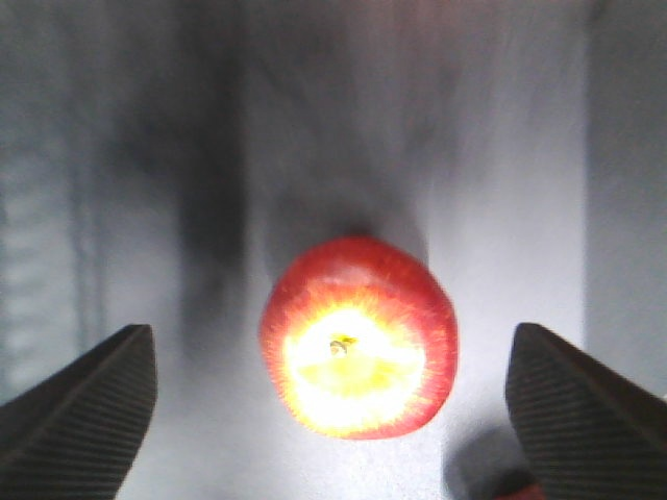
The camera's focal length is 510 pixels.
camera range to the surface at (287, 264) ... 24.8cm
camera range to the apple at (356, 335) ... 16.9cm
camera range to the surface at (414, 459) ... 25.5cm
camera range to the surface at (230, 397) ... 25.5cm
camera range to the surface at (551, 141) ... 23.9cm
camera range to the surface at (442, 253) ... 24.5cm
